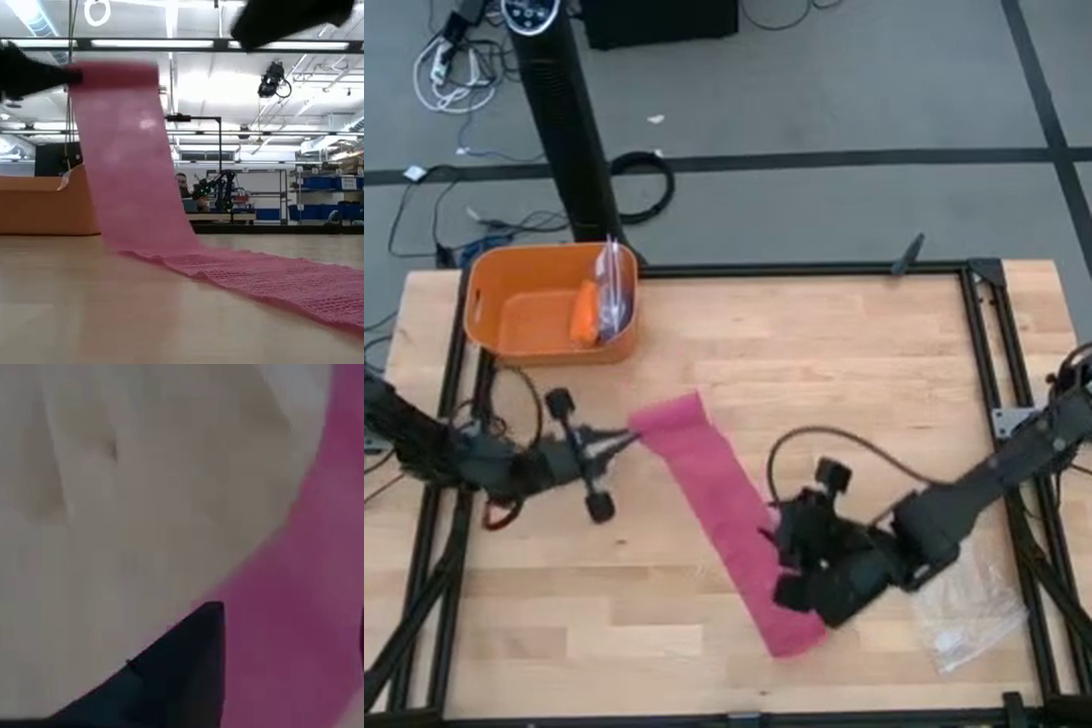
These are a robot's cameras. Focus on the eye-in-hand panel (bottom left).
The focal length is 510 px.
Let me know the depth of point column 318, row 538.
12.9 inches
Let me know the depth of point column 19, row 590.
11.7 inches
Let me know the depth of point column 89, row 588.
11.8 inches
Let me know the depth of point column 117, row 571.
12.1 inches
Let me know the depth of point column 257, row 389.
15.8 inches
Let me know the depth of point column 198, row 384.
15.7 inches
